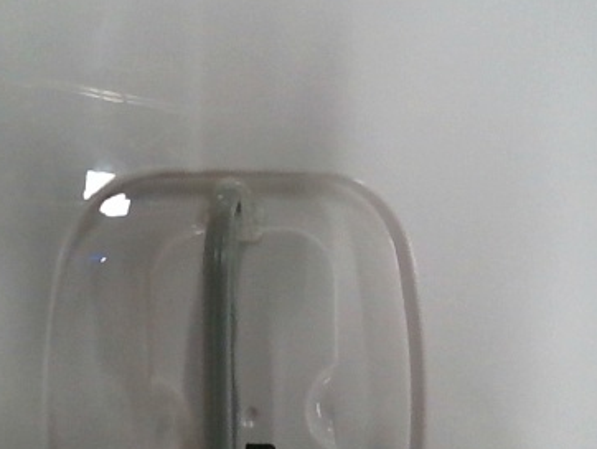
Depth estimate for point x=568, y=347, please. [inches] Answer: Approximately 9.8 in.
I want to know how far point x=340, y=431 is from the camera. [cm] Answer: Depth: 24.0 cm.
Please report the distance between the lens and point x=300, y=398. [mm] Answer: 235 mm or so.
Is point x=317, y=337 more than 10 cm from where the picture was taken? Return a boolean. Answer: True
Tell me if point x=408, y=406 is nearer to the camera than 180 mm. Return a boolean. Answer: False
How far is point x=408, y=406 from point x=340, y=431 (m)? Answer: 0.028 m
